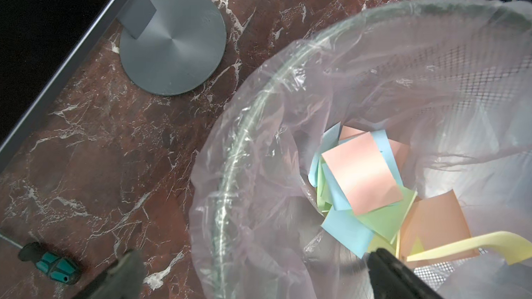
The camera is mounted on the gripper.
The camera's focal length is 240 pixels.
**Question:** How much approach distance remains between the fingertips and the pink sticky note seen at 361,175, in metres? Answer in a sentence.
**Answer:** The remaining forward travel before the fingers are even with the pink sticky note seen at 361,175 is 0.146 metres.

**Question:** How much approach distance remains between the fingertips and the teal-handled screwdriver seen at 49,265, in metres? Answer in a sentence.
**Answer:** The remaining forward travel before the fingers are even with the teal-handled screwdriver seen at 49,265 is 0.161 metres.

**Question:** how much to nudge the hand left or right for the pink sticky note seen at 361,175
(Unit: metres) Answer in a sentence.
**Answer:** To line the gripper up with the pink sticky note seen at 361,175, it needs to move 0.119 metres to the right.

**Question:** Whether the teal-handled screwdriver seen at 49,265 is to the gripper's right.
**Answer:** no

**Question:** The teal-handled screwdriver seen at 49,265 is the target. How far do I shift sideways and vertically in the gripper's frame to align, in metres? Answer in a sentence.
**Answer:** The sideways and vertical offset from the gripper's axis to the teal-handled screwdriver seen at 49,265 is 0.305 metres to the left and 0.244 metres down.

